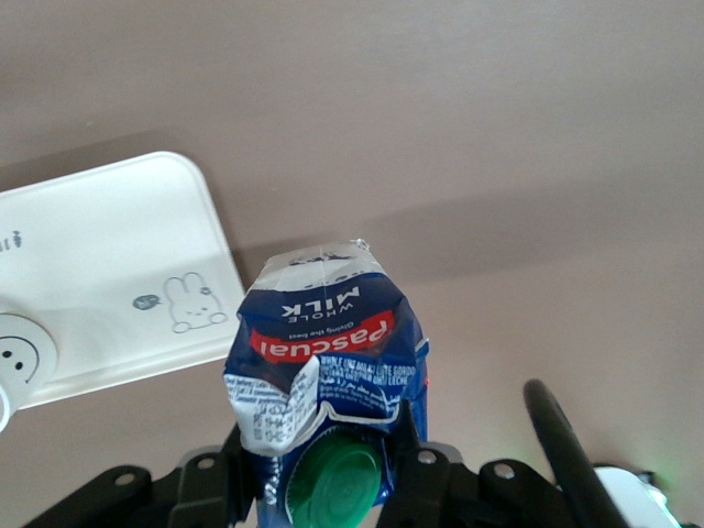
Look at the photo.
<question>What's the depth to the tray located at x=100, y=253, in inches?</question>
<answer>16.4 in</answer>
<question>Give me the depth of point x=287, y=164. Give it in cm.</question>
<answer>40.8 cm</answer>
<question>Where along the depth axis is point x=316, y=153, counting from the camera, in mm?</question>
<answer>407 mm</answer>
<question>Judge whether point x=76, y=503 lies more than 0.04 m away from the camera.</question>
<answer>Yes</answer>
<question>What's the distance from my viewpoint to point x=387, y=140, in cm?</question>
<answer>40.8 cm</answer>
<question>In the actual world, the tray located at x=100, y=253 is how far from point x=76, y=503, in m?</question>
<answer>0.375 m</answer>
